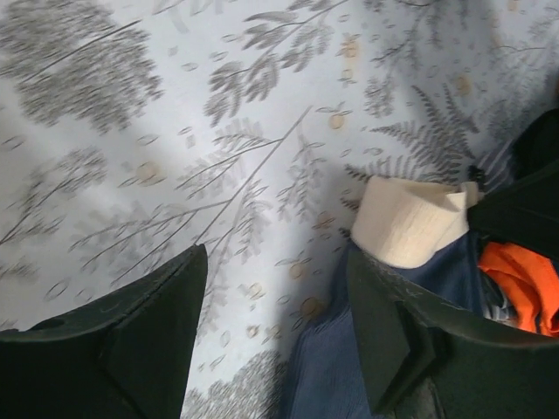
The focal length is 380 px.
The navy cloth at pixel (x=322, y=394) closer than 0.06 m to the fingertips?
no
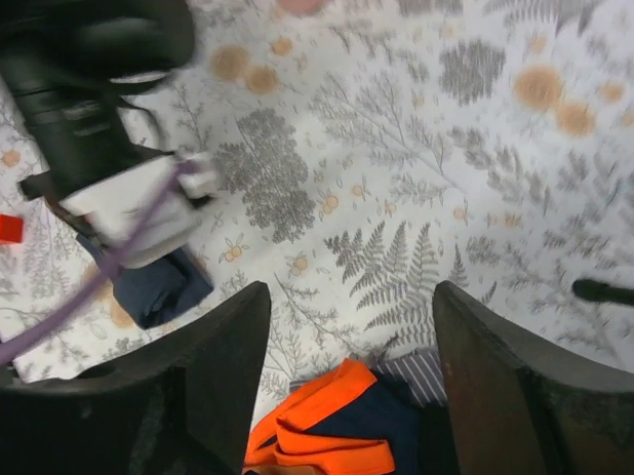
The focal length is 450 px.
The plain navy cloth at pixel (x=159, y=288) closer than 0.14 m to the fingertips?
no
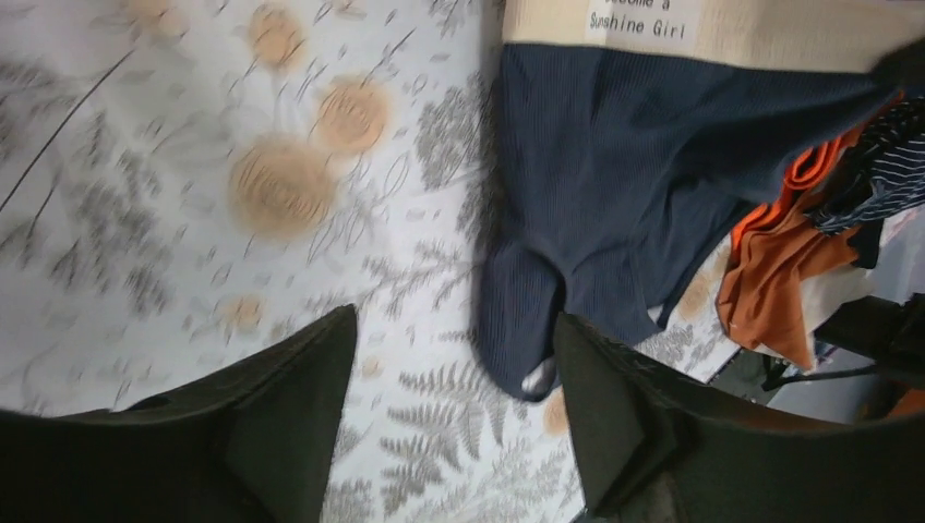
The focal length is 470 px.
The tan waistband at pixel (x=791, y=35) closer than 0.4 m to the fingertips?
yes
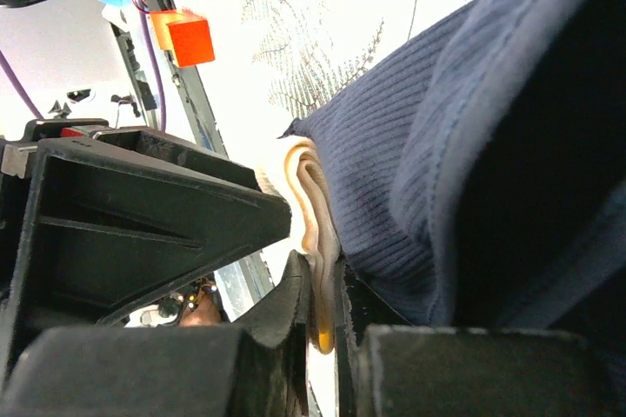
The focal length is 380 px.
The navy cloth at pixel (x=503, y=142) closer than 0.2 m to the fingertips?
yes
